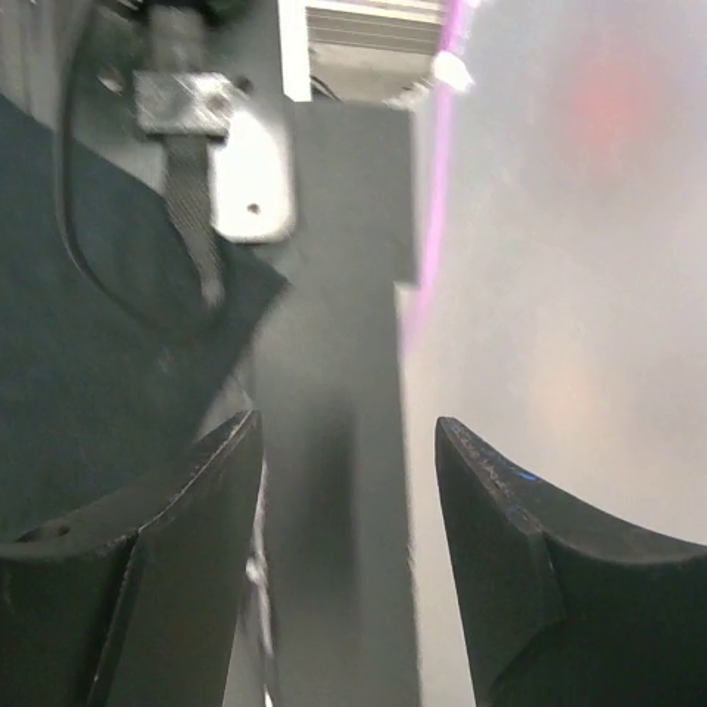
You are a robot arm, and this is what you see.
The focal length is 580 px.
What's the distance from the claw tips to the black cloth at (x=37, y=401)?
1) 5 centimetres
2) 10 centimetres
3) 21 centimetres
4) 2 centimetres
2)
